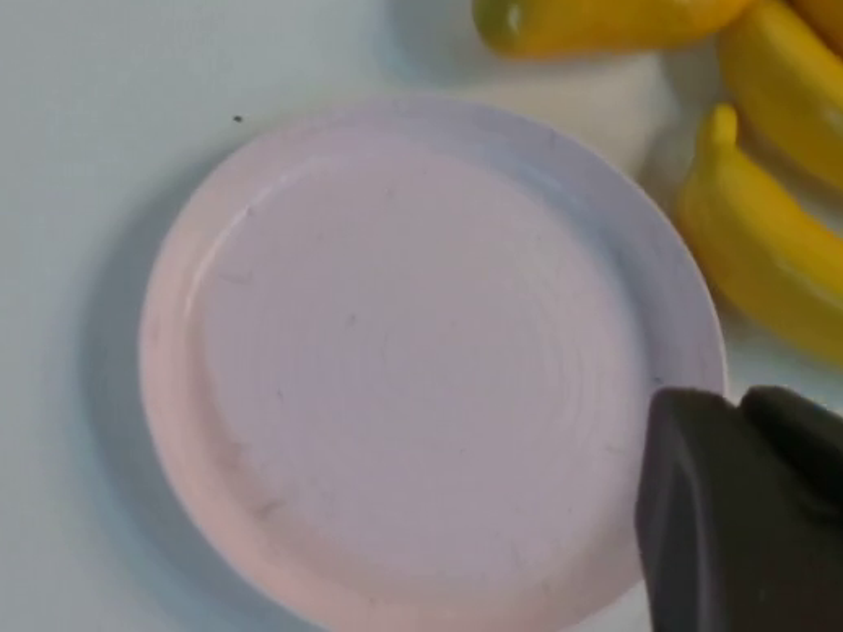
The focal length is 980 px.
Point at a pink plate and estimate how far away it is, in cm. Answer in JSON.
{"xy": [423, 357], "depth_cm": 32.2}
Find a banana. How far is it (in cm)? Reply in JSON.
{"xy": [773, 259], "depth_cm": 32.4}
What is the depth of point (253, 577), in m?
0.28
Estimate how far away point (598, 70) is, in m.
0.39
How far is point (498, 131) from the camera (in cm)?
34.8
